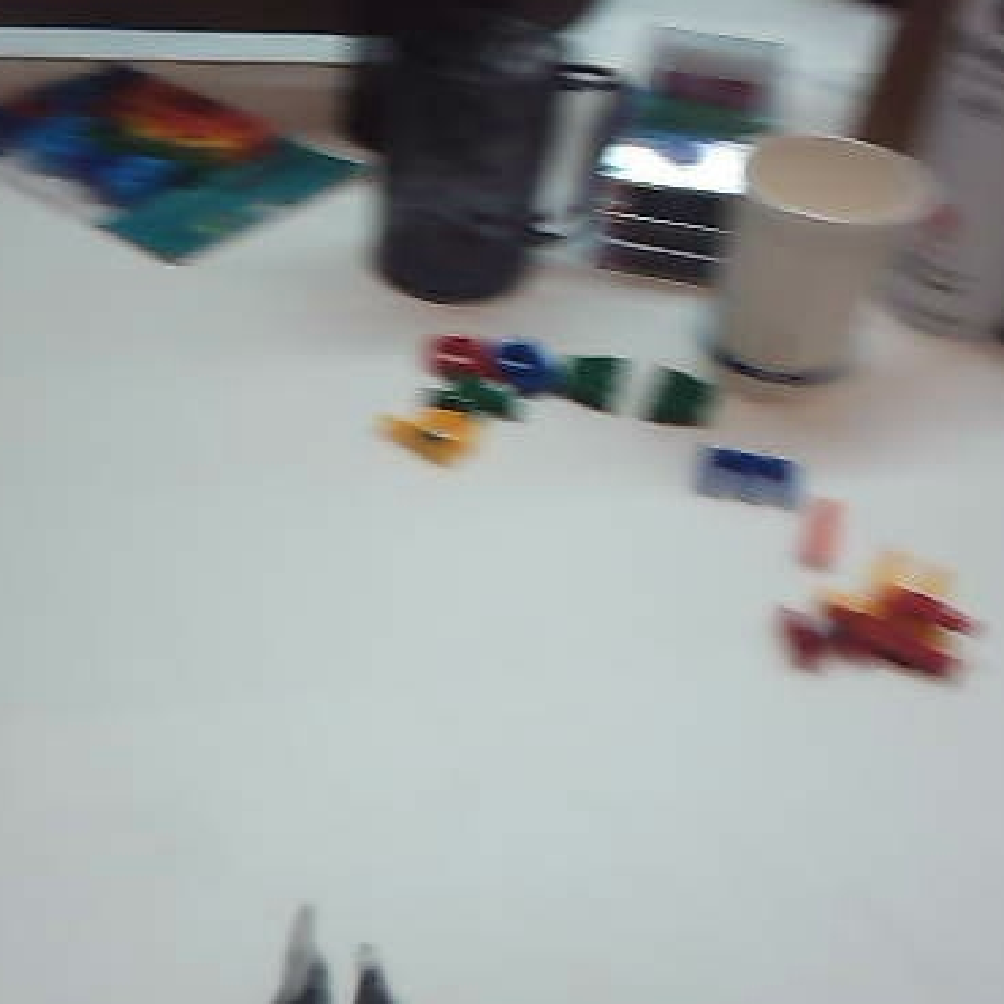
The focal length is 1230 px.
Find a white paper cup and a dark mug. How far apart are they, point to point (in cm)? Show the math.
White paper cup: at (866, 183), depth: about 46.8 cm
Dark mug: at (476, 88), depth: about 46.0 cm
Gap across the image: about 15.2 cm
Depth gap = 46.8 - 46.0 = 0.8 cm
Distance = sqrt(gap across the image^2 + depth gap^2) = sqrt(15.2^2 + 0.8^2) = 15.2 cm
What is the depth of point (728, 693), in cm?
36.3
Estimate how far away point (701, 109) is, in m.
0.600
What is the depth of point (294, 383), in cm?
46.5
